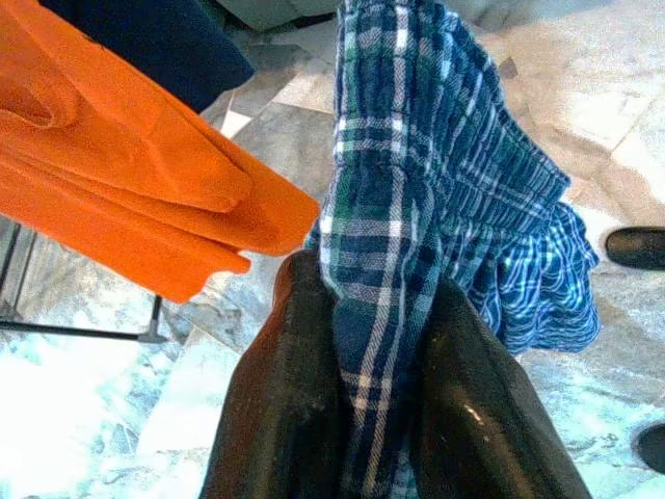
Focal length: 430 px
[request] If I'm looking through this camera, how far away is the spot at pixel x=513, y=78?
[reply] approximately 85.3 centimetres
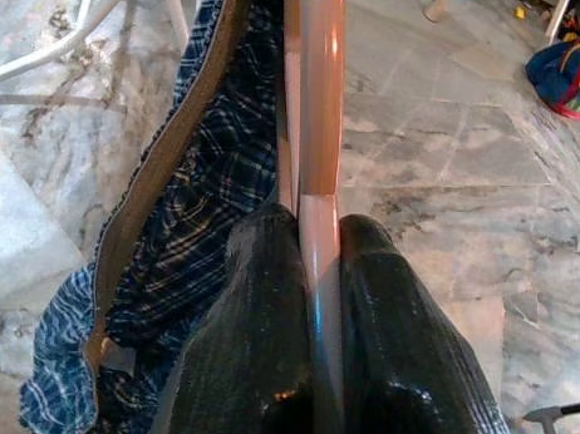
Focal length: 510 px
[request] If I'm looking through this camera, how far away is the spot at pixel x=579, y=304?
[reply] approximately 128.4 centimetres
